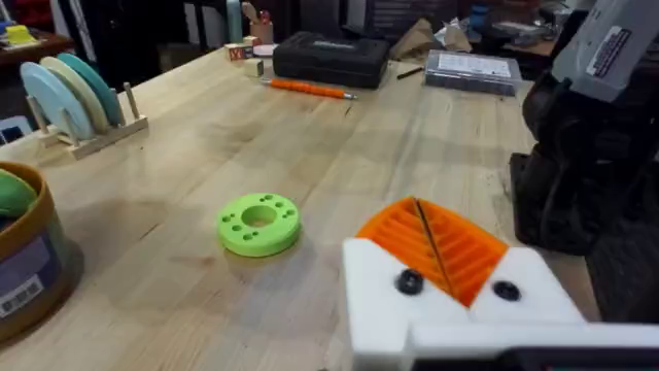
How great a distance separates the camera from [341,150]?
0.564 metres

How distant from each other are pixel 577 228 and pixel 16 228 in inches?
20.01

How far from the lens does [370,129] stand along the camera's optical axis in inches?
24.67

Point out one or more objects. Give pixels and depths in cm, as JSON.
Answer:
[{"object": "green disc", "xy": [258, 223], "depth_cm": 41.7}]

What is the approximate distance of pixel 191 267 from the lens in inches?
14.48

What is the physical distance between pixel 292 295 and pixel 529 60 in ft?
3.619

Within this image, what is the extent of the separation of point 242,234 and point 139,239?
0.113 meters

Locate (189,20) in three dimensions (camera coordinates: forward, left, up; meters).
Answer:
(2.045, 0.746, 0.922)

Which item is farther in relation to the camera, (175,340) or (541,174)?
(541,174)

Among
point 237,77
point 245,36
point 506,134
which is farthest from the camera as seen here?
point 245,36

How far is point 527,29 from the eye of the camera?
1.235 m

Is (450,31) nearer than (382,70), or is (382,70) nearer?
(382,70)

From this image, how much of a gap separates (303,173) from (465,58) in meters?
0.598

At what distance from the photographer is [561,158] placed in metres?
0.382

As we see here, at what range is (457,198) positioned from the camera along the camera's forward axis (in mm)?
479

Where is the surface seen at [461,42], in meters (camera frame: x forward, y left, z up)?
(1.096, -0.395, 0.428)

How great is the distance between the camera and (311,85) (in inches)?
29.28

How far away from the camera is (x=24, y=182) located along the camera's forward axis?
31.5 centimetres
